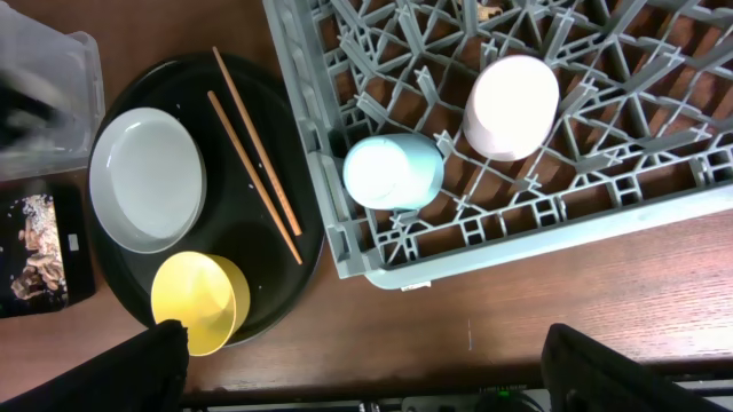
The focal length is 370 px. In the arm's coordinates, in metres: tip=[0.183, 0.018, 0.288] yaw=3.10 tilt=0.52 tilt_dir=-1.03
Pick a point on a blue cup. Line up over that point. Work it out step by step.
Blue cup: pixel (393, 172)
Where the gripper would land: (451, 239)
Error right in the image ≈ -0.037 m
Error up in the image ≈ 0.060 m
Image right, in the arm's axes = (cos(yaw), sin(yaw)) = (cos(3.10), sin(3.10)) = (-0.999, 0.042)
Image up, in the arm's axes = (-sin(yaw), cos(yaw)) = (-0.042, -0.999)
Move = error right * image right + error up * image up = -0.037 * (-0.999, 0.042) + 0.060 * (-0.042, -0.999) = (0.034, -0.061) m
Goal = tip + move = (0.183, 0.018) + (0.034, -0.061) = (0.217, -0.043) m
Distance to move = sqrt(0.034^2 + (-0.061)^2) = 0.070 m
Already lined up (within 0.02 m)? 0.070 >= 0.02, so no
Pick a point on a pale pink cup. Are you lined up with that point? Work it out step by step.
Pale pink cup: pixel (512, 105)
Where the gripper would land: (451, 239)
Error right in the image ≈ 0.050 m
Error up in the image ≈ 0.105 m
Image right, in the arm's axes = (cos(yaw), sin(yaw)) = (cos(3.10), sin(3.10)) = (-0.999, 0.042)
Image up, in the arm's axes = (-sin(yaw), cos(yaw)) = (-0.042, -0.999)
Move = error right * image right + error up * image up = 0.050 * (-0.999, 0.042) + 0.105 * (-0.042, -0.999) = (-0.054, -0.103) m
Goal = tip + move = (0.183, 0.018) + (-0.054, -0.103) = (0.129, -0.085) m
Distance to move = sqrt((-0.054)^2 + (-0.103)^2) = 0.116 m
Lined up (within 0.02 m)? 0.116 >= 0.02, so no
